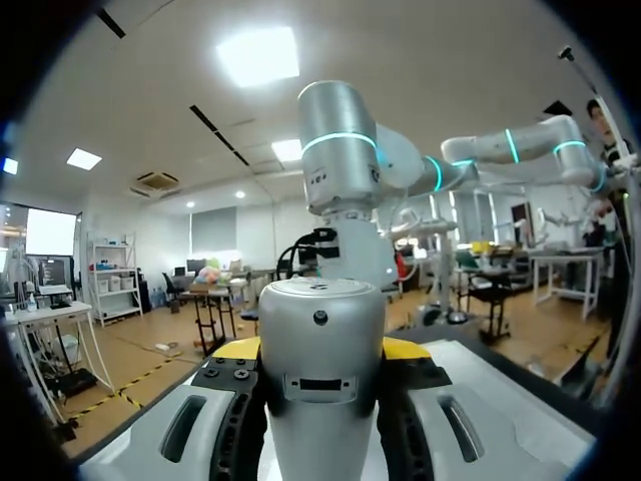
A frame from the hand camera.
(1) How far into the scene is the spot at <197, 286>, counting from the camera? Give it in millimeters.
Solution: ~1748 mm
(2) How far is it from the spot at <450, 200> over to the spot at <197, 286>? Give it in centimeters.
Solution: ~560 cm
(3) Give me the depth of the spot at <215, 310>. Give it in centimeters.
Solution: ~364 cm
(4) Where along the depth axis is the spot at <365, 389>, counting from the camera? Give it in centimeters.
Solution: ~7 cm
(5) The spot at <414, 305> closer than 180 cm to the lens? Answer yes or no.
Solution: no
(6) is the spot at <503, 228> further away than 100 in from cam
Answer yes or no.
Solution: yes
